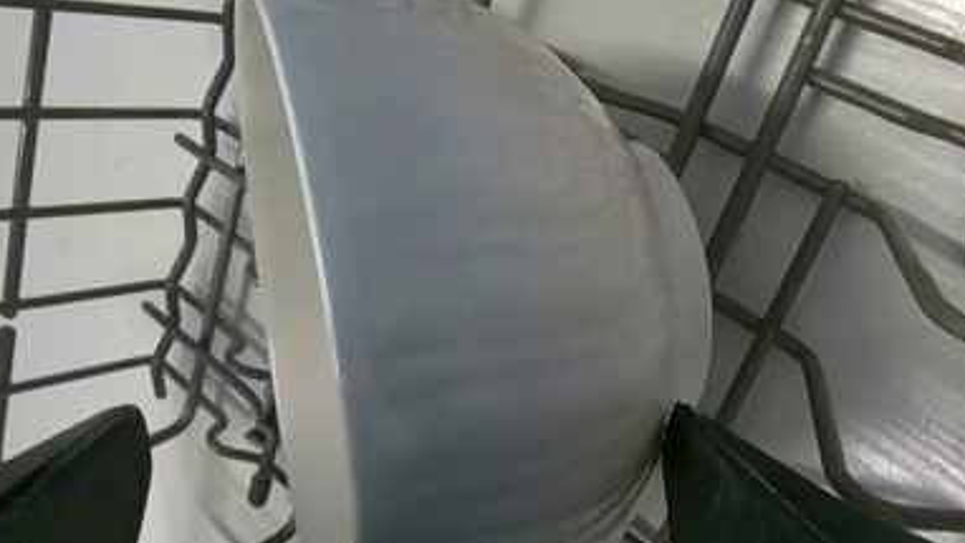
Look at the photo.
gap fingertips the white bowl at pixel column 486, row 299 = 4 centimetres
